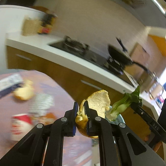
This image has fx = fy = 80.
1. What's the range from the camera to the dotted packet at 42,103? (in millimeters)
About 251mm from the camera.
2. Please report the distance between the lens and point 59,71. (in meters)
Somewhere near 0.435m.
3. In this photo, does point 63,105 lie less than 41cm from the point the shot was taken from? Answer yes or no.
yes
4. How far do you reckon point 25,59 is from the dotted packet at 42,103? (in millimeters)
Roughly 346mm in a straight line.
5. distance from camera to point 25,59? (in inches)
Estimated at 15.2in.
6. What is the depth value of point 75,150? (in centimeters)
I'd estimate 17.6cm.
